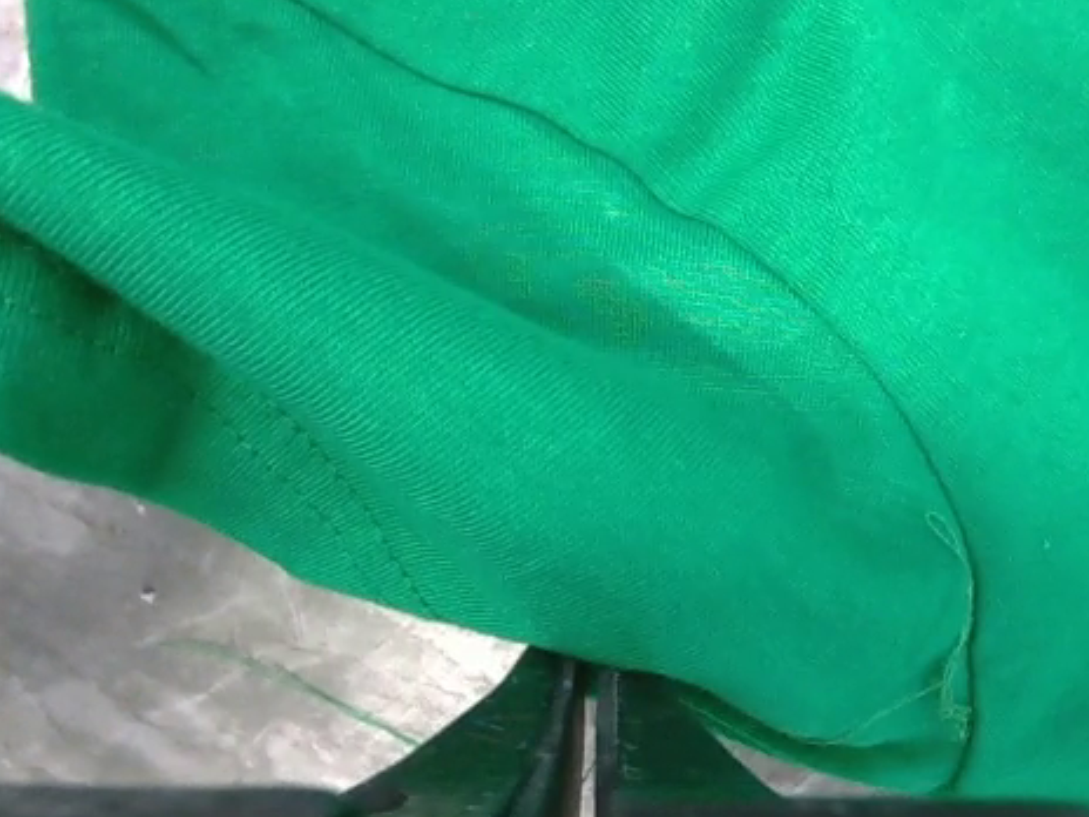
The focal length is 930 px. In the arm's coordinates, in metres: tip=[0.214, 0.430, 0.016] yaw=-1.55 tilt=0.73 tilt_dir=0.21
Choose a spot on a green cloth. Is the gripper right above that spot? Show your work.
Green cloth: at (848, 346)
Spot straight below the gripper: (596, 633)
Gap right in the image ≈ 0.038 m
Gap up in the image ≈ 0.045 m
Image right, in the arm's axes = (cos(yaw), sin(yaw)) = (cos(-1.55), sin(-1.55)) = (0.021, -1.000)
Image up, in the arm's axes = (-sin(yaw), cos(yaw)) = (1.000, 0.021)
Move = gap right * image right + gap up * image up = 0.038 * (0.021, -1.000) + 0.045 * (1.000, 0.021) = (0.046, -0.037) m
Target = tip + move = (0.214, 0.430) + (0.046, -0.037) = (0.260, 0.393) m
Length of the move = sqrt(0.046^2 + (-0.037)^2) = 0.059 m
Lined up (within 0.02 m)? 0.059 >= 0.02, so no
